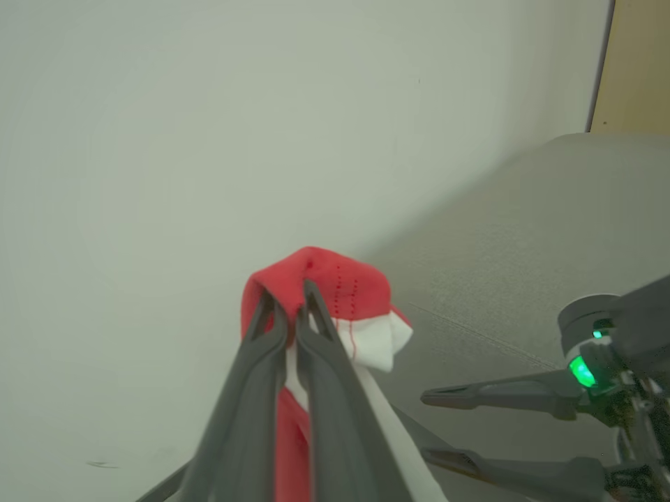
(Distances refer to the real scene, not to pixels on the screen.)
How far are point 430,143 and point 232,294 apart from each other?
58.4 centimetres

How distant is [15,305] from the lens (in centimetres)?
36.2

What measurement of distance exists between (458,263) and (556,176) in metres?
0.420

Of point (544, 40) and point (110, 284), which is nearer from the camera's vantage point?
point (110, 284)

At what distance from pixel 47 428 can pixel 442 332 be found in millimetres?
569

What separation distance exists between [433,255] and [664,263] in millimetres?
299

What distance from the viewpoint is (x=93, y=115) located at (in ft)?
1.188

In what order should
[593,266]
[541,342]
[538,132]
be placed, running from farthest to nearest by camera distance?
[538,132] > [593,266] > [541,342]

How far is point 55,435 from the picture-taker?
0.437m

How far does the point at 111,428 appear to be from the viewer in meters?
0.495

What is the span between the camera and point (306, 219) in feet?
2.117

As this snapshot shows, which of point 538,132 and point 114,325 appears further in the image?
point 538,132

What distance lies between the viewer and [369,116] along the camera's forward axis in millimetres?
673

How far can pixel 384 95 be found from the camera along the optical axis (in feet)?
2.249

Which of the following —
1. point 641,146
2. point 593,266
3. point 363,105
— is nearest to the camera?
point 593,266

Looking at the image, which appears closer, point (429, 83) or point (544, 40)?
point (429, 83)

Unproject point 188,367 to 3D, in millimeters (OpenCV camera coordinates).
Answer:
(-249, 200, 562)

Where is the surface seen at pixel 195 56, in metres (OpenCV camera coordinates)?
(-0.182, -0.254, 0.420)

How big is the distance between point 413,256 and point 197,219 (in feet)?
1.189

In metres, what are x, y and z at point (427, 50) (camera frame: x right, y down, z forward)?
(0.194, -0.423, 0.728)

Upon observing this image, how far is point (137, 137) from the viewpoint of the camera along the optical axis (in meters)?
0.404

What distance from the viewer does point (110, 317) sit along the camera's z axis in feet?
1.464

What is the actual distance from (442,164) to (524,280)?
1.564 ft
